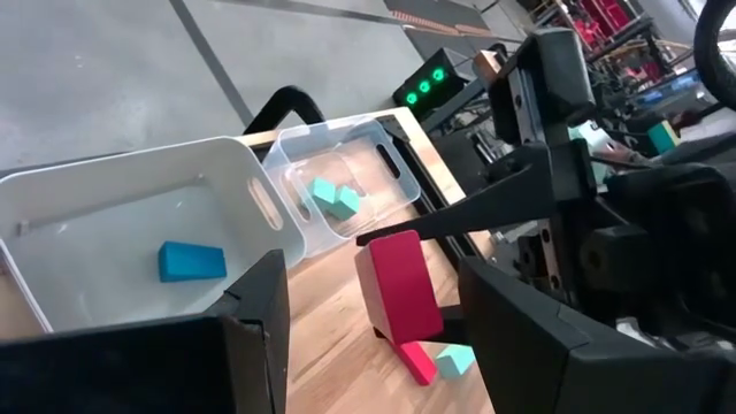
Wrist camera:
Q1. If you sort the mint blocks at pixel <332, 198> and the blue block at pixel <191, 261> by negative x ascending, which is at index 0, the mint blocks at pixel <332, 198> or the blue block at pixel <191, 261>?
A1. The mint blocks

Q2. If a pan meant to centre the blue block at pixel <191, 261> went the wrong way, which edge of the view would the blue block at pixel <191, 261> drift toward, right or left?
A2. Left

